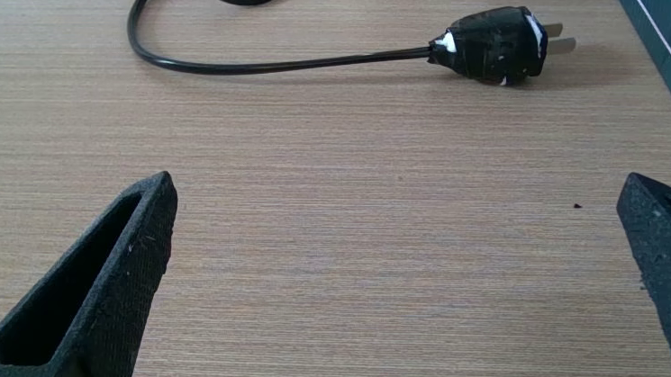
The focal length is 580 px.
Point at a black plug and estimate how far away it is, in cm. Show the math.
Location: (496, 43)
Edges: (491, 10), (510, 84)
Size in the image = √((510 − 491)² + (84 − 10)²) = 76 px
Real size ≈ 2.9 cm
Distance from the camera = focal length × real size ÷ size in the image = 580 × 2.9 ÷ 76 = 22.1 cm
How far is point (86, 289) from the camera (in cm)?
8.7
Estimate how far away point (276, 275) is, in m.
0.175
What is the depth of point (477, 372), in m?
0.150
